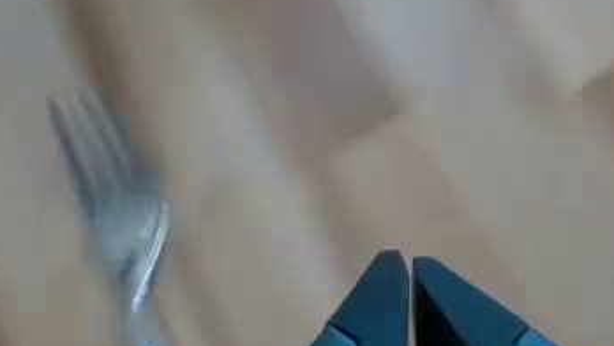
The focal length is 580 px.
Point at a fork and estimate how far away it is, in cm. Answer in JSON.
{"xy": [127, 212], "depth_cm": 17.7}
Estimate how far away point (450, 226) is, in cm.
16.4
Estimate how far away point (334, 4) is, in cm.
18.3
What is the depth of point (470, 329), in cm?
7.4
